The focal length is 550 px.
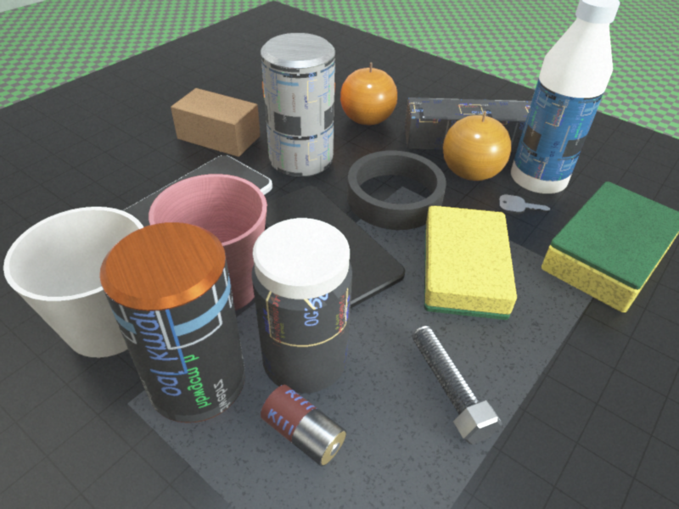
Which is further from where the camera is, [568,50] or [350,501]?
[568,50]

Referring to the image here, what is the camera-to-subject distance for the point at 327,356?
346mm

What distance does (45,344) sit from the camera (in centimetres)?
39.9

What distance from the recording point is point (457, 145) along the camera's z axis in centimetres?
52.0

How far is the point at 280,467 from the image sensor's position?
13.31 inches

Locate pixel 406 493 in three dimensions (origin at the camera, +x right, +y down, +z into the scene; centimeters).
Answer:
(4.1, 14.4, 32.8)

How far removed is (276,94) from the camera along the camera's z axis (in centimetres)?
48.8

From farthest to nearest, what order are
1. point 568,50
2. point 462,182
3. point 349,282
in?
point 462,182, point 568,50, point 349,282

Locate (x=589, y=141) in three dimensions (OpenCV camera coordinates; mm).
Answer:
(280, -127, 611)

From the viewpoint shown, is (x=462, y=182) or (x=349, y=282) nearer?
(x=349, y=282)

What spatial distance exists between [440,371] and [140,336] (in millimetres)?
196

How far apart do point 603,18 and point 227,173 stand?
0.354m

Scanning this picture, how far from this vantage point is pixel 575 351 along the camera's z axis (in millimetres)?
406

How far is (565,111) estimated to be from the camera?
47.9 centimetres

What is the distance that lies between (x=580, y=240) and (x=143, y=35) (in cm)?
259.9

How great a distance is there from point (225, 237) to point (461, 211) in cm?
20.3

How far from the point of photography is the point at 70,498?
32.2cm

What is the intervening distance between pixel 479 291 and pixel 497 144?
171 mm

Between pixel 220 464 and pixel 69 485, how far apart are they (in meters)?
0.089

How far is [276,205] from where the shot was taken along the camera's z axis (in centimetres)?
50.5

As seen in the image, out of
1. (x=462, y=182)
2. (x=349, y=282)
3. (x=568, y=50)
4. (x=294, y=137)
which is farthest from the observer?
(x=462, y=182)

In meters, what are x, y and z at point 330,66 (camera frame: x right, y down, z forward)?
(-0.008, -0.166, 0.482)

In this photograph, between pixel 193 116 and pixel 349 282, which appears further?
pixel 193 116
